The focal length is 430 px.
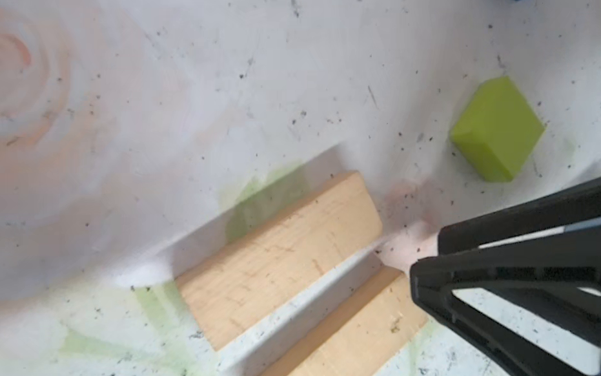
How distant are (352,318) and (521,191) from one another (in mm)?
110

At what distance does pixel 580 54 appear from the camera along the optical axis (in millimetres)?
221

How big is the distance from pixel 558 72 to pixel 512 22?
0.04 metres

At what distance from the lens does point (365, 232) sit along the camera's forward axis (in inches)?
6.35

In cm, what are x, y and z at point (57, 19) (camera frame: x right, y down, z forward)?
(-7.3, -4.7, 14.0)

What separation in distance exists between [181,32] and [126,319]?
92mm

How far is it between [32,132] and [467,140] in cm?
15.9

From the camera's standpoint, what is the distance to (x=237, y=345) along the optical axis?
0.521 feet

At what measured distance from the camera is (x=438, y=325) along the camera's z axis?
19.2cm

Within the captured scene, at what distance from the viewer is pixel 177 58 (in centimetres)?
15.2

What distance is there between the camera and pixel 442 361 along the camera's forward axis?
19.3cm

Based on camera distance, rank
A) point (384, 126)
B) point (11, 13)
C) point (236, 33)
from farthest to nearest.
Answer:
1. point (384, 126)
2. point (236, 33)
3. point (11, 13)

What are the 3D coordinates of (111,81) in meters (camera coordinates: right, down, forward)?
(-0.060, -0.031, 0.145)

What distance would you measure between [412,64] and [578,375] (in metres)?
0.12

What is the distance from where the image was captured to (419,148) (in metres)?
0.19

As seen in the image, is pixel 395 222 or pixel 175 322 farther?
pixel 395 222

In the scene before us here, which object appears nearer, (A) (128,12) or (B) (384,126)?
(A) (128,12)

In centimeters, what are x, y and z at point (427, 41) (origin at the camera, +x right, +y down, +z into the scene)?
(5.3, -5.6, 18.8)

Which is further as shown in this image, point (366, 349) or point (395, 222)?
point (395, 222)

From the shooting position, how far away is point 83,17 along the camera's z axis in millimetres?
142

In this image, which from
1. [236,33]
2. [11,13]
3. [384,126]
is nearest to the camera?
[11,13]

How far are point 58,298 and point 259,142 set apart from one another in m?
0.08

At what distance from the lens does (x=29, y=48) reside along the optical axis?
137mm
